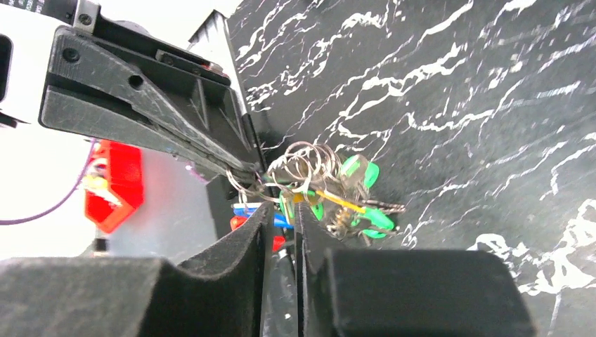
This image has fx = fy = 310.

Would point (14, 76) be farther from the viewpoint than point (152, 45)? no
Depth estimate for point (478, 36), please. It's roughly 30.4cm from the lens.
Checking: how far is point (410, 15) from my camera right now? It's 35.8cm away.
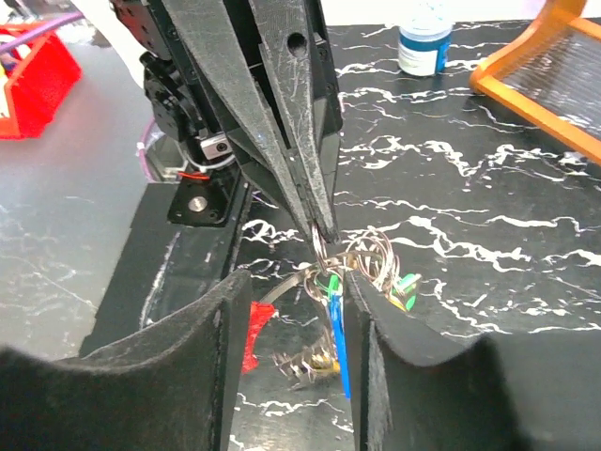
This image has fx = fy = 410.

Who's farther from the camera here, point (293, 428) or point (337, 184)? Farther: point (337, 184)
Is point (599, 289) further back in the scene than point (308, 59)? yes
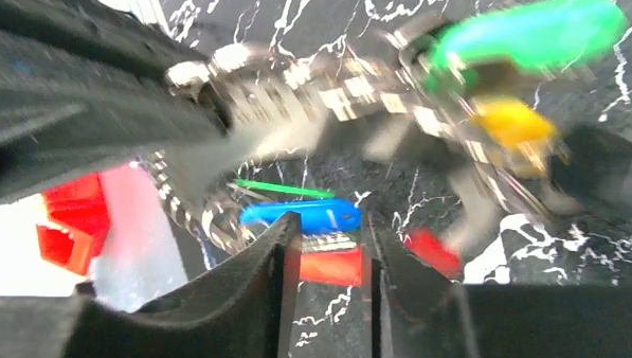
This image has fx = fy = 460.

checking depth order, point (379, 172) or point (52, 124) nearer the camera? It's point (52, 124).
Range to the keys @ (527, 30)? Somewhere near 11.4cm.
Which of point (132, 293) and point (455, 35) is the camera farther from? Point (132, 293), by depth.
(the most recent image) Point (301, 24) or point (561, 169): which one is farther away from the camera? Probably point (301, 24).
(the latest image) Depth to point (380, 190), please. Close to 24.8cm.
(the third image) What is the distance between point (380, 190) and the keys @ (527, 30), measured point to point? I'd say 14.2cm.
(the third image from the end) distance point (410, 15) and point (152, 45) Roughly 29.7cm.
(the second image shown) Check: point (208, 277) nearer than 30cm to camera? no
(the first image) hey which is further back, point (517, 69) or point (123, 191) Point (123, 191) lies farther out.
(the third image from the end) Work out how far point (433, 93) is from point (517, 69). Around 7.3cm, point to point.
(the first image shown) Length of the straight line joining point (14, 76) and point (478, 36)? It comes to 37.3cm.
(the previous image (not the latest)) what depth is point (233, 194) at Roughly 46.1cm from the viewpoint.
